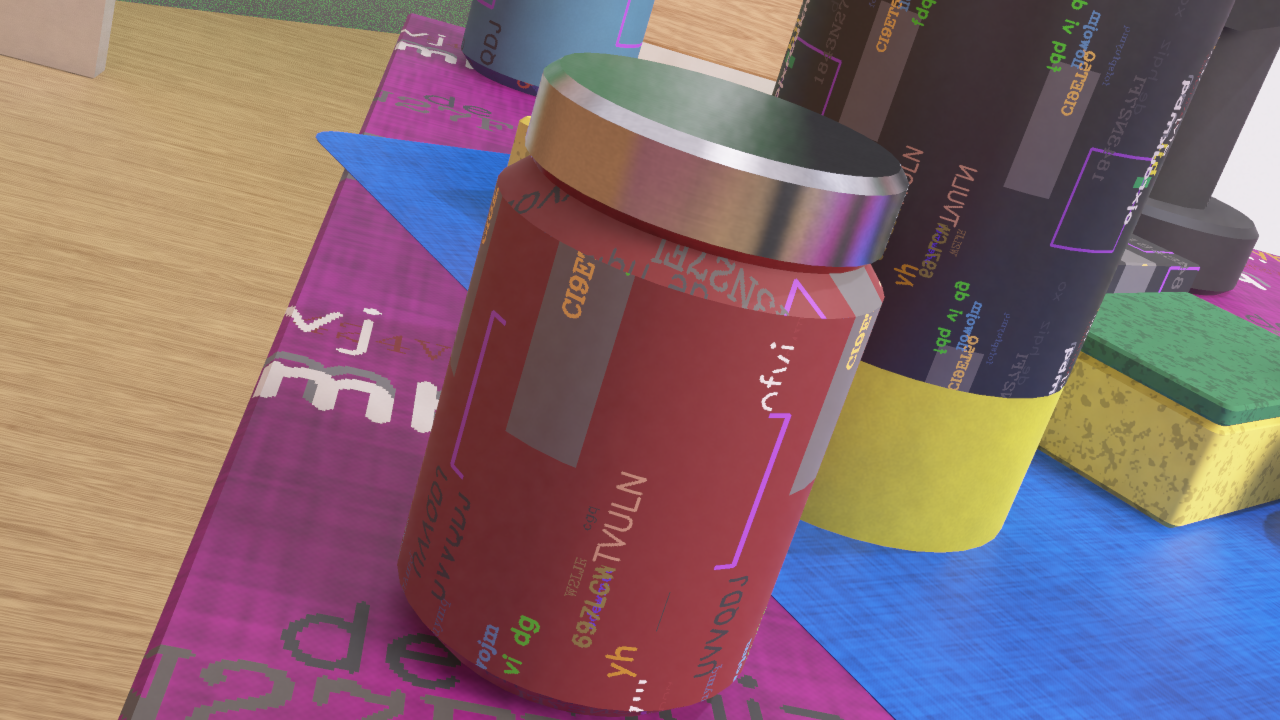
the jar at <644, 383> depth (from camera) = 19.6 cm
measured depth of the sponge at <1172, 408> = 37.0 cm
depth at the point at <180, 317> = 212.2 cm
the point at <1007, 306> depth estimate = 29.3 cm
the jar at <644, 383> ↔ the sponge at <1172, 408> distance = 22.3 cm
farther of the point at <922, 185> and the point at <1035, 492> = the point at <1035, 492>
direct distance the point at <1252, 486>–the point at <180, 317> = 193.7 cm
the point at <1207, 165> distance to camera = 66.4 cm
